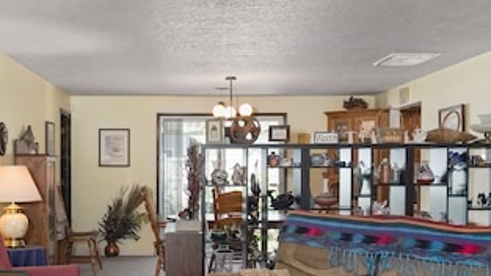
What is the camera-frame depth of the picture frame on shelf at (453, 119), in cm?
600.8
